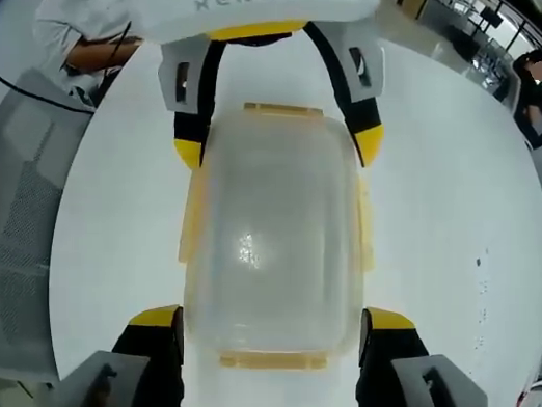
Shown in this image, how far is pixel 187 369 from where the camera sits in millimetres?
151

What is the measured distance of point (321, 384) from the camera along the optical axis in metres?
0.15

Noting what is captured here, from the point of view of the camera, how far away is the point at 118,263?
0.18 metres

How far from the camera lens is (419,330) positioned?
166 millimetres

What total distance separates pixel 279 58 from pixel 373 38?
10.28 inches

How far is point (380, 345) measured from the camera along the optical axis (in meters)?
0.06

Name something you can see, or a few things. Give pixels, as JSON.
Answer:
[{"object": "container", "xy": [274, 240]}]

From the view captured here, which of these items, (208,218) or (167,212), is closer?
(208,218)

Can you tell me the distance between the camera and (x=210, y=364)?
6.07 inches

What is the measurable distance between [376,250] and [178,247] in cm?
19.2

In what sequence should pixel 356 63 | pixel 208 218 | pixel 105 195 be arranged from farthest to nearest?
pixel 105 195 > pixel 208 218 > pixel 356 63

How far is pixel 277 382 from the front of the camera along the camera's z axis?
151mm

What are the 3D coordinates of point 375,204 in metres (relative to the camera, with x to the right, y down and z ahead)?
(0.110, 0.001, 0.212)

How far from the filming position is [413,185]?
22.2 cm

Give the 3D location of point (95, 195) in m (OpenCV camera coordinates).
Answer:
(-0.215, -0.010, 0.205)

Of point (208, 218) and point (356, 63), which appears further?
point (208, 218)

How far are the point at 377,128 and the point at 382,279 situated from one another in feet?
0.47
